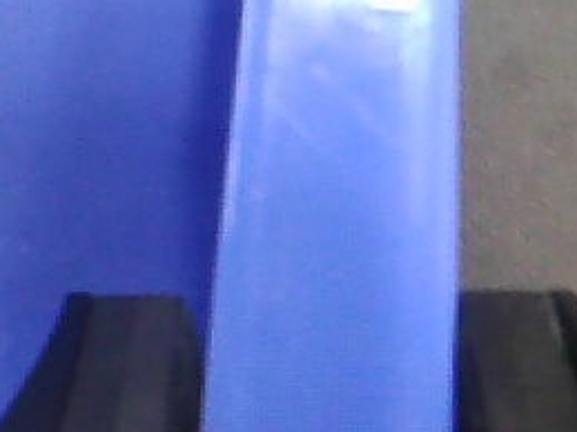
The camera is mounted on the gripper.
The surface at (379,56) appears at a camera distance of 109 mm.
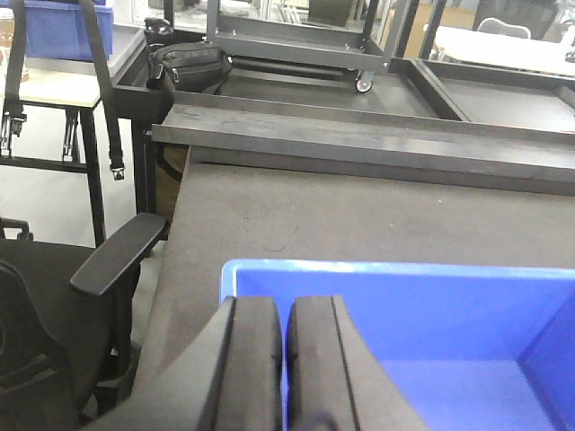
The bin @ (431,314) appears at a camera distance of 530 mm.
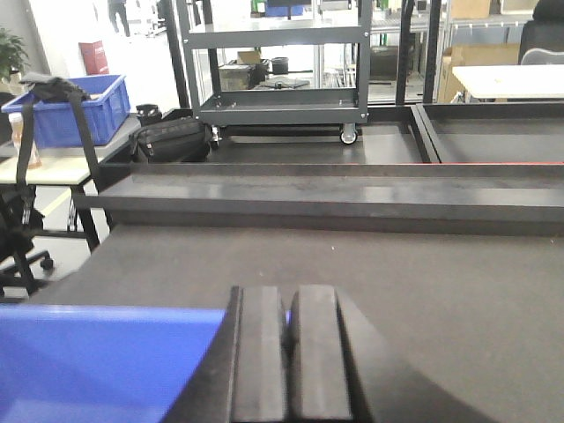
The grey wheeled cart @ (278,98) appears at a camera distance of 1877 mm.
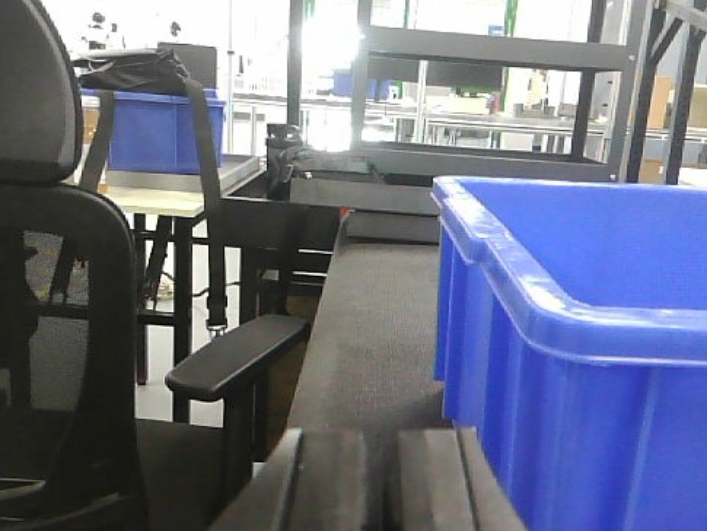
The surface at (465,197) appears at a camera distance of 485 mm.
